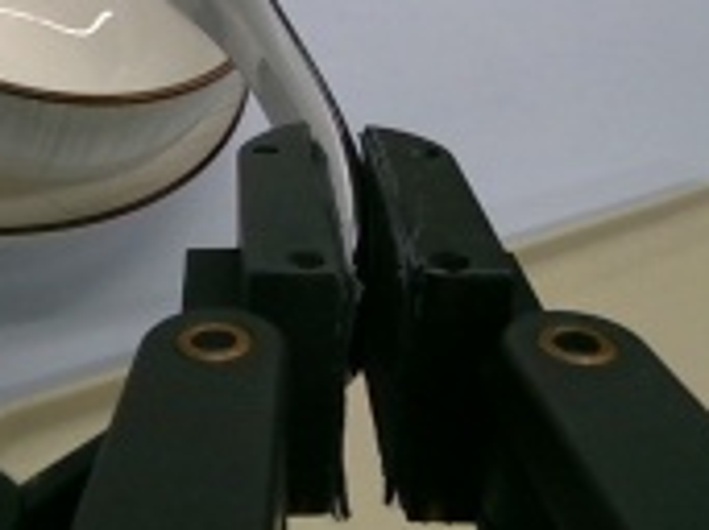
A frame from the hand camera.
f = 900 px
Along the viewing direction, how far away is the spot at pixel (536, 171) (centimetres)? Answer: approx. 36.3 cm
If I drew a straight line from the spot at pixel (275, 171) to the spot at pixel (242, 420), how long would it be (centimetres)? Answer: approx. 4.1 cm
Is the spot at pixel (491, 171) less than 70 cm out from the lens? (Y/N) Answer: Y
